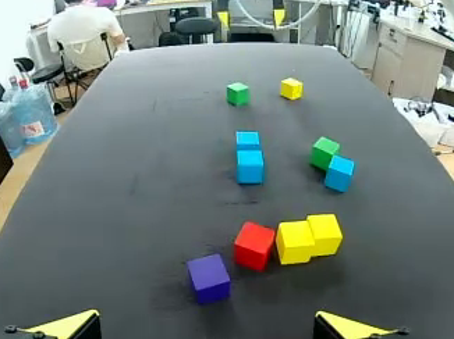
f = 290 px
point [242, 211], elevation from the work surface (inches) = 0.0
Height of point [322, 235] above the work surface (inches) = 1.1
